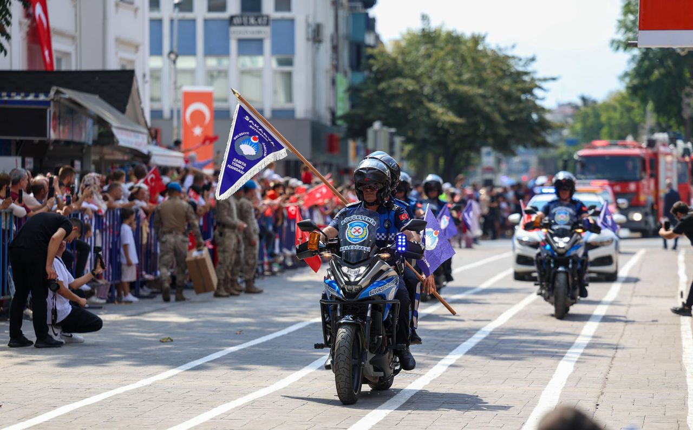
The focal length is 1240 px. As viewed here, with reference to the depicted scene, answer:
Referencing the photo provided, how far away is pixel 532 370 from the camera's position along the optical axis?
1100cm

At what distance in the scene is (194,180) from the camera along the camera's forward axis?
1955 centimetres

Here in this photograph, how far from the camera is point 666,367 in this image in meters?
11.2

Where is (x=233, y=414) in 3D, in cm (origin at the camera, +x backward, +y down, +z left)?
(-854, 137, 78)

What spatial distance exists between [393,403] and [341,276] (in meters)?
1.01

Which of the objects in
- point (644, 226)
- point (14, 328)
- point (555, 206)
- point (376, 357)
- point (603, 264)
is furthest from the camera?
point (644, 226)

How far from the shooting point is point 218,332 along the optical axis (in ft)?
45.6

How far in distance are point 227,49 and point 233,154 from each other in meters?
40.9

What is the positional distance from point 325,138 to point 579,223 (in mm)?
39497

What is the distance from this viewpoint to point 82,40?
29.8 metres

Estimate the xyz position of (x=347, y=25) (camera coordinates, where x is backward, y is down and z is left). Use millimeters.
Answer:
(-67938, -10385, -44)

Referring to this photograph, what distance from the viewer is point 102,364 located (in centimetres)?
1112

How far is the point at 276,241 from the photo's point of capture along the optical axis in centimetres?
2381

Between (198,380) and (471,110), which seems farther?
(471,110)

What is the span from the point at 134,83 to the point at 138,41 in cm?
1036

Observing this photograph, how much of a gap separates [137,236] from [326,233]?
29.3 ft

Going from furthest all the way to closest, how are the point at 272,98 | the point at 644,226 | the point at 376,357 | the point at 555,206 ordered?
1. the point at 272,98
2. the point at 644,226
3. the point at 555,206
4. the point at 376,357

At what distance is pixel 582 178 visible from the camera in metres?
41.7

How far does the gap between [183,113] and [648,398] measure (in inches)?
839

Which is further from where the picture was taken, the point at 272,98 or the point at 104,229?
the point at 272,98

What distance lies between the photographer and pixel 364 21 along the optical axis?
223 feet

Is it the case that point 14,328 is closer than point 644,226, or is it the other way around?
point 14,328

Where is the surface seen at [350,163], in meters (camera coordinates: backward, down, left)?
(-61.12, -2.52, -0.20)
